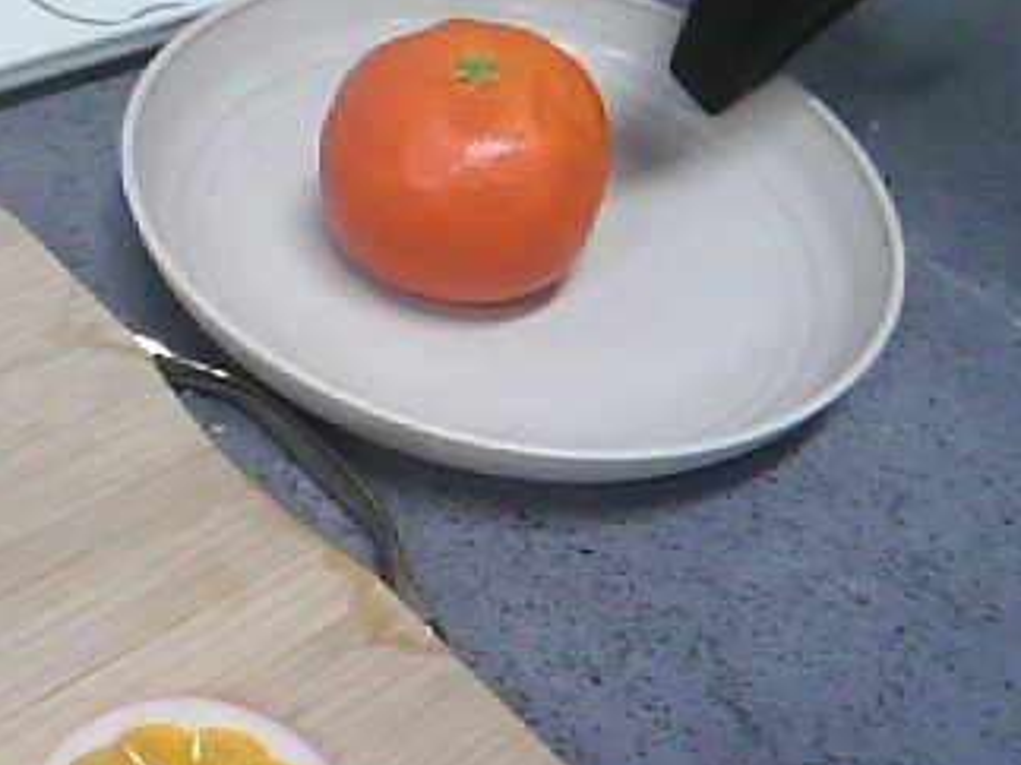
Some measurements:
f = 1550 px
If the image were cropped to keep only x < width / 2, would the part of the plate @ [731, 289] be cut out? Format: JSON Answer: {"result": "yes"}
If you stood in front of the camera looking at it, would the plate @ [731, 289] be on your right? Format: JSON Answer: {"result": "no"}
